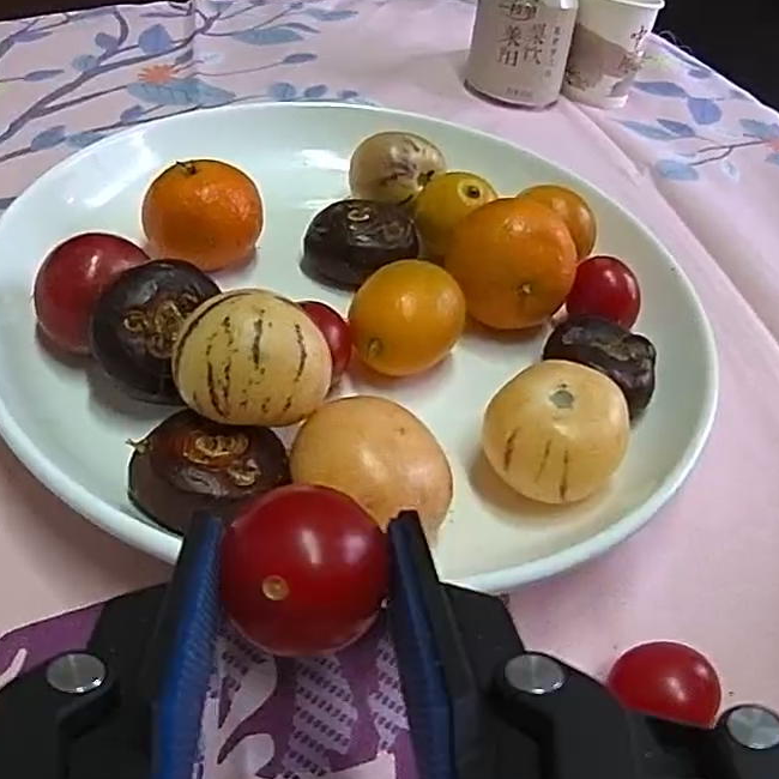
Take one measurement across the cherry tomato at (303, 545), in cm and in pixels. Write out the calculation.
True size ≈ 2.9 cm
Edge pixels: (303, 485), (303, 657)
Size in the image = 657 - 485 = 172 px
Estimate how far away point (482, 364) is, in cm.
25.1
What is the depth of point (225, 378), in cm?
18.0
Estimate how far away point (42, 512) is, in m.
0.204
